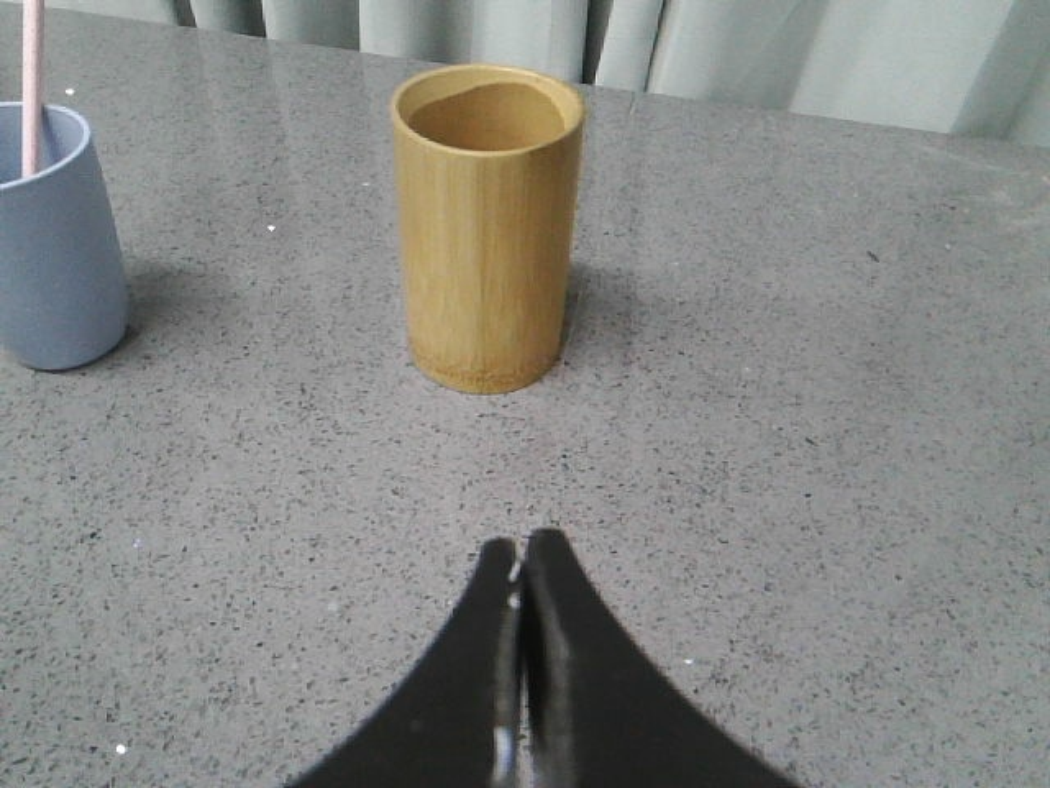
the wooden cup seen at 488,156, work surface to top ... 12.8 cm
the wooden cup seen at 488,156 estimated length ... 14.8 cm
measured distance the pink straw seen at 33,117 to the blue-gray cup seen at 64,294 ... 7.7 cm
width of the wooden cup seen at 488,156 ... 7.3 cm
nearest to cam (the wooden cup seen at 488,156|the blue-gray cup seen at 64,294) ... the wooden cup
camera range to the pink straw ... 35.2 cm
